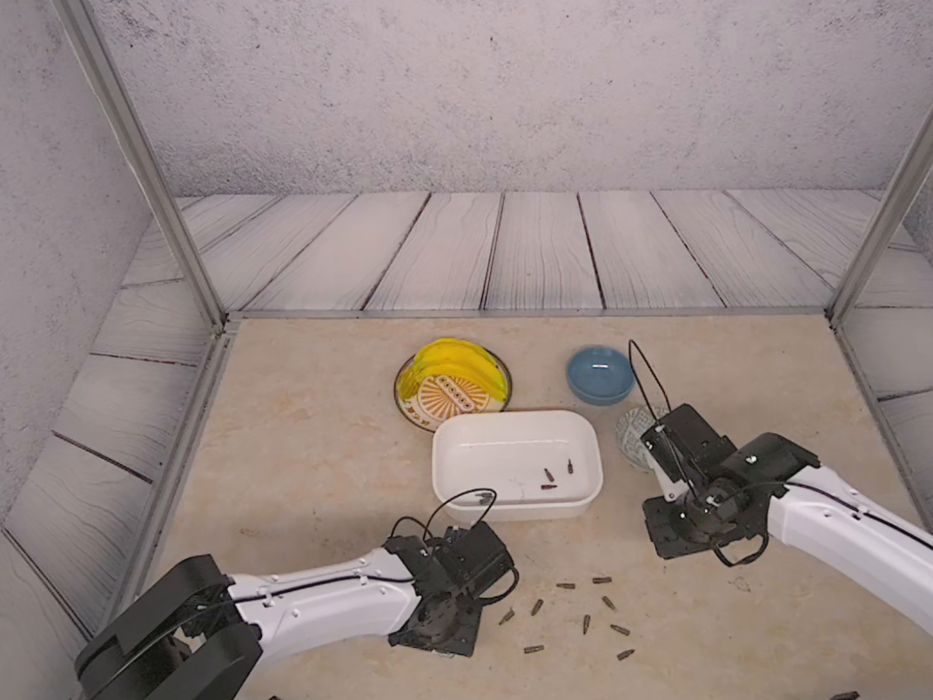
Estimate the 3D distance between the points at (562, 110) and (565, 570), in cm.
66.7
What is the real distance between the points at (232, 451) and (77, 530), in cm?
24.5
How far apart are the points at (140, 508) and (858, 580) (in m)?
0.980
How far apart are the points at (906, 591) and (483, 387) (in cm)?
70.1
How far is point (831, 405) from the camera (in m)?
1.100
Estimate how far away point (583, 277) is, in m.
1.209
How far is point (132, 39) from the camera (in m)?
0.892
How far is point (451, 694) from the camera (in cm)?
81.0
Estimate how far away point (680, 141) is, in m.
1.012
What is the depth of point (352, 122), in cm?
98.9
